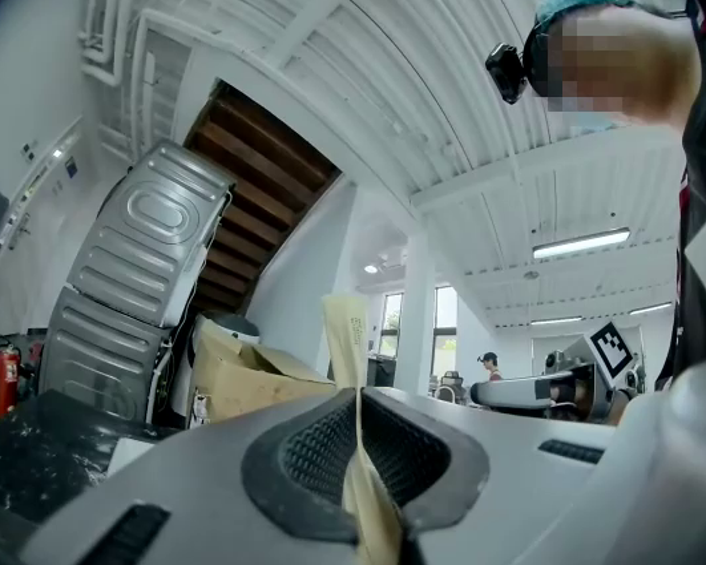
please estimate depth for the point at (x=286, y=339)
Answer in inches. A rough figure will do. Approximately 57 in
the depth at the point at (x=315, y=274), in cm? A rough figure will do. Approximately 153 cm
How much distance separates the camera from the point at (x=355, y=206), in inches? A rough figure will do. Approximately 63 in
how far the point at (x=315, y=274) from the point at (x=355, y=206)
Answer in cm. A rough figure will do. Approximately 65 cm
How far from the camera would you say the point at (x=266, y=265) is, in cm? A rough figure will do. Approximately 214 cm
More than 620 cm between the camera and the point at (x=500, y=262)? Nope
